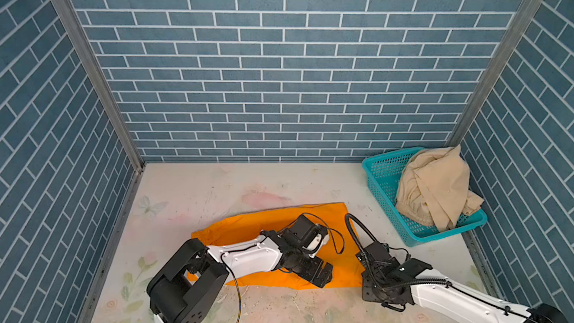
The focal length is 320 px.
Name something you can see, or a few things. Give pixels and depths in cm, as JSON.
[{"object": "beige shorts", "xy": [434, 185], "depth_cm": 102.3}, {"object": "teal plastic basket", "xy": [383, 171], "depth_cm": 116.7}]
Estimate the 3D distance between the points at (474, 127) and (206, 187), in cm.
96.8
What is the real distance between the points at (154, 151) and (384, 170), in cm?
88.5
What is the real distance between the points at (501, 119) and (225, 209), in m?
0.911
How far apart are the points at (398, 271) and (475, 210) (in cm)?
49.6
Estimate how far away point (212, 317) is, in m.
0.868
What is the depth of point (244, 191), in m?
1.162
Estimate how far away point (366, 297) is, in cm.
78.8
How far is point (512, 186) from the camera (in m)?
0.909
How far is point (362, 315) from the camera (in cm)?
87.4
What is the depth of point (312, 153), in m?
1.258
